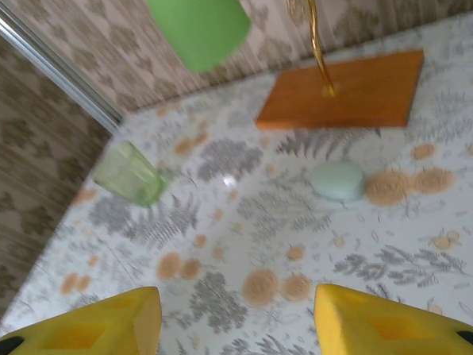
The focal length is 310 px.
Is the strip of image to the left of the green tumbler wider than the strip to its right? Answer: no
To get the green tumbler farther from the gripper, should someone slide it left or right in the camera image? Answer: left
